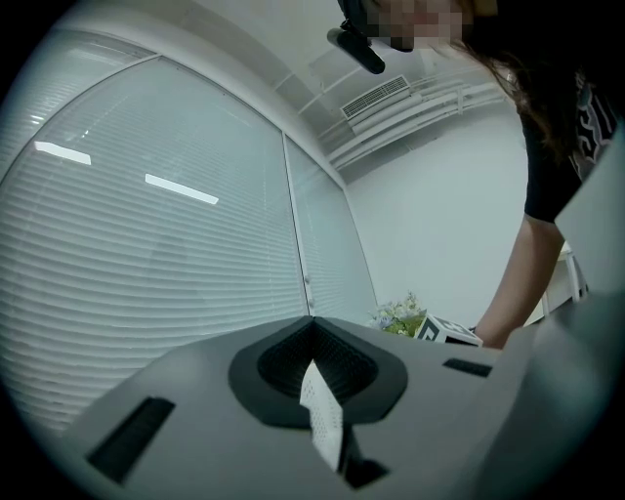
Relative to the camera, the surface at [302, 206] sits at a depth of 85.2 cm.
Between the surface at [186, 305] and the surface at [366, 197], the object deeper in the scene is the surface at [366, 197].
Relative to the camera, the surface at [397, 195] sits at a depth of 165.7 cm.
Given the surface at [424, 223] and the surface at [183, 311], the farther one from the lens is the surface at [424, 223].
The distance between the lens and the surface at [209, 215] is 39.6 cm.
